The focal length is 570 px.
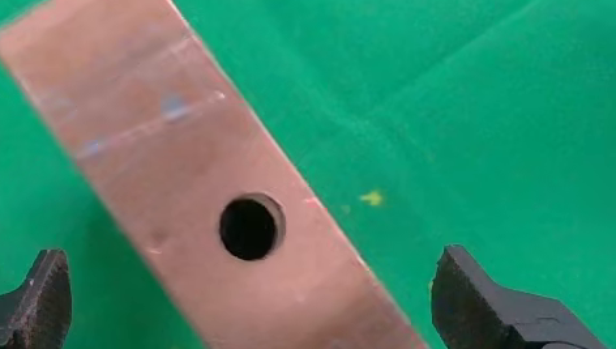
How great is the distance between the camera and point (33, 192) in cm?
34.6

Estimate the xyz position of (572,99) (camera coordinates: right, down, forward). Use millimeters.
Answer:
(186, -51, 452)

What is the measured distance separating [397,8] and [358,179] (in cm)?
12.4

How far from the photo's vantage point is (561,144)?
44.5cm

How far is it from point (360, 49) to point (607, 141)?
0.19 metres

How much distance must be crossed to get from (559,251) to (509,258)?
3.9 cm

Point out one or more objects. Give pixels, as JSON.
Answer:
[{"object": "small box", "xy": [247, 241]}]

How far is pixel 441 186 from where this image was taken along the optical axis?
1.373 feet

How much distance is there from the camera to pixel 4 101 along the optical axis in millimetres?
347

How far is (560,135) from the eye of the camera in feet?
1.46

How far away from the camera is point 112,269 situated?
0.35 meters

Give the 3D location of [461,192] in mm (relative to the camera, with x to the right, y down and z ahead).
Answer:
(105, 14, 421)

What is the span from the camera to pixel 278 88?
0.40 metres

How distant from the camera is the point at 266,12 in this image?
40.5 centimetres

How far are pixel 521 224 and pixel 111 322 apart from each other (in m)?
0.29
